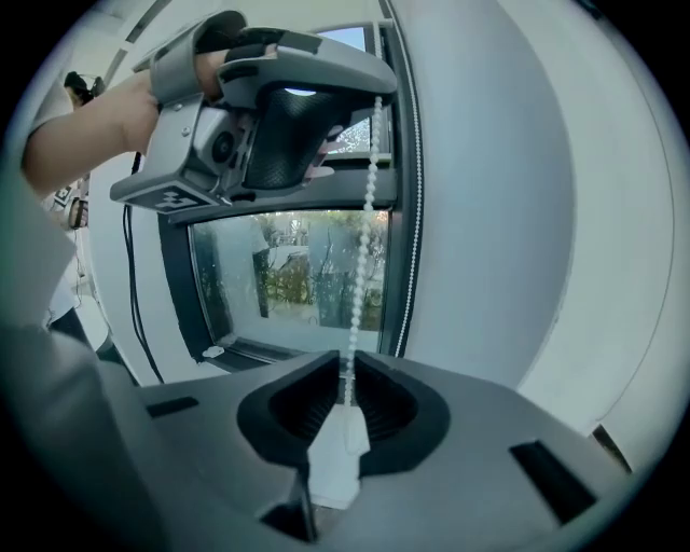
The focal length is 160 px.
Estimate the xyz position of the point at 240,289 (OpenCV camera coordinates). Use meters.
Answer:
(-0.394, 0.060, 0.552)

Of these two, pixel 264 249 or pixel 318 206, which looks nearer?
pixel 318 206

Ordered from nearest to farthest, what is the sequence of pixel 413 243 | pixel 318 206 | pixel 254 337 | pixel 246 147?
1. pixel 246 147
2. pixel 413 243
3. pixel 318 206
4. pixel 254 337

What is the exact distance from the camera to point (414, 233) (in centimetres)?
24.4

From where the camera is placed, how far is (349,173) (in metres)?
0.284

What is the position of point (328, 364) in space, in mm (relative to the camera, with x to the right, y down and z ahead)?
(-10, 54, 88)

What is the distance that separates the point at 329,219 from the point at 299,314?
31.6 cm

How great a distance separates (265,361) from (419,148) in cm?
77.3

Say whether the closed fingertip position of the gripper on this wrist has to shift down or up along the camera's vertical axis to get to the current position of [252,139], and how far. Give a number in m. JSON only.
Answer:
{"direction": "up", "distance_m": 0.141}

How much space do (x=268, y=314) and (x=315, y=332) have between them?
18.5cm

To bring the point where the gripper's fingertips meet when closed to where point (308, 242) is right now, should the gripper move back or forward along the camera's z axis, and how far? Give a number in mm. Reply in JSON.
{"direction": "forward", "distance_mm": 339}

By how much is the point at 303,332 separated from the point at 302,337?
1.03 inches

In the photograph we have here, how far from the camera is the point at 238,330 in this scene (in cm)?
62.2

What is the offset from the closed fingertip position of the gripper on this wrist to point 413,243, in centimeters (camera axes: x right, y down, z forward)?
(11.6, -10.2, 14.1)

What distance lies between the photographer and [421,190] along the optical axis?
0.226m

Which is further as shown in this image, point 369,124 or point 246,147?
point 369,124

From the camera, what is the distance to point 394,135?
0.247 meters

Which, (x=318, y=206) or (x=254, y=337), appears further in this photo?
(x=254, y=337)

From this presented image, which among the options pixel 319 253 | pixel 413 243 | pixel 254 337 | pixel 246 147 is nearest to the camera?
pixel 246 147

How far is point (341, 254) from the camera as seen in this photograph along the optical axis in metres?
0.436

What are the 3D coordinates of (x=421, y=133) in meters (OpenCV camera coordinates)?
(0.122, -0.226, 0.200)

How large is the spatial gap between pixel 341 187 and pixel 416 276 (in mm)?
218

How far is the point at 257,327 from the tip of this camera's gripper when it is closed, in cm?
61.1

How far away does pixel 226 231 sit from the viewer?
0.500 metres

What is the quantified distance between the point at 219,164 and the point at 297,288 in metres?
0.444

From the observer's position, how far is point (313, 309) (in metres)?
0.500

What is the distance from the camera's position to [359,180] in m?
0.285
